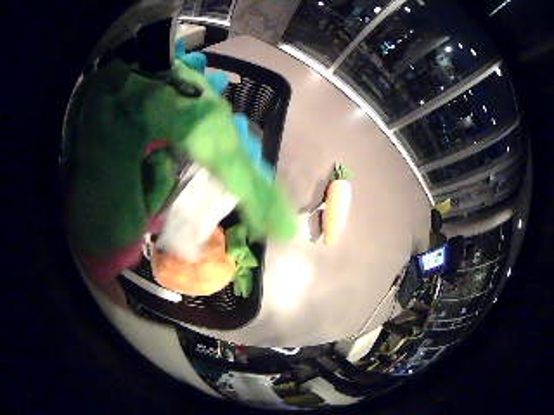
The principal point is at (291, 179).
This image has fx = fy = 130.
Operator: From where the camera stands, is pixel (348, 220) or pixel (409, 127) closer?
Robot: pixel (348, 220)
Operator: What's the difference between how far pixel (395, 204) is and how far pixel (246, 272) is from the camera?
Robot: 14.9 inches
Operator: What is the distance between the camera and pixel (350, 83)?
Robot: 60.4 inches
